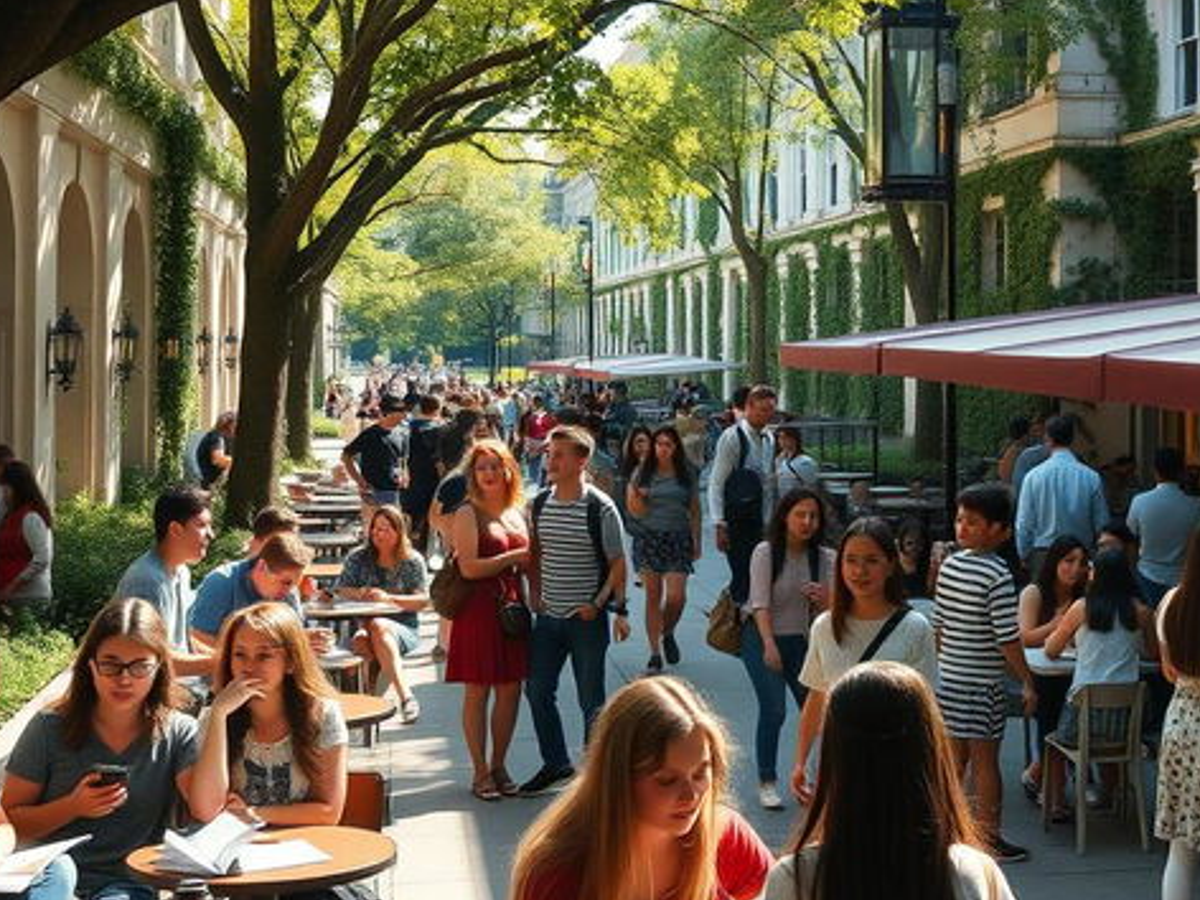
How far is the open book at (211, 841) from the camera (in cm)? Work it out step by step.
Endpoints: (162, 862), (261, 823)
True span ≈ 31.5 cm
Apparent span = √((261 − 162)² + (862 − 823)²) = 106 px
Focal length ≈ 1820 px
Distance from the camera = focal length × true span ÷ apparent span = 1820 × 31.5 ÷ 106 = 540.8 cm
